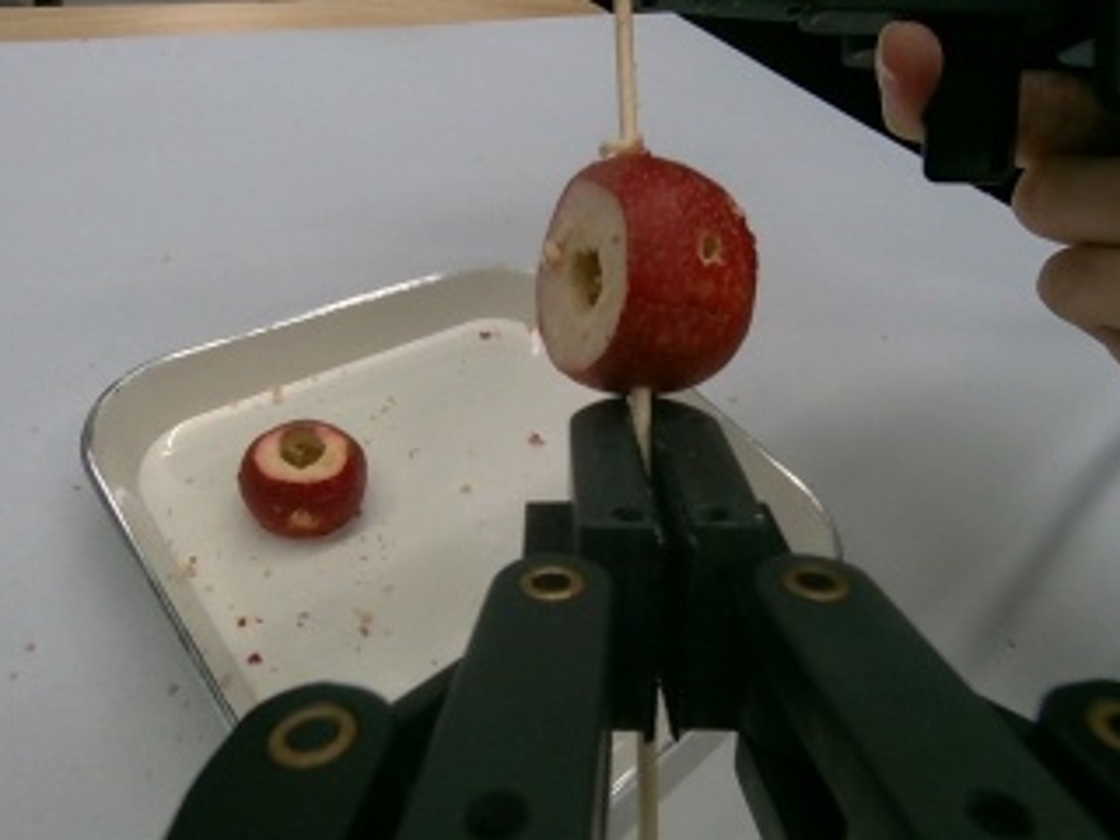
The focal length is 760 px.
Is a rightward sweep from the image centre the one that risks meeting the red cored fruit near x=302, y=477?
No.
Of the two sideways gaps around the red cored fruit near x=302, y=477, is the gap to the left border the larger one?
No.
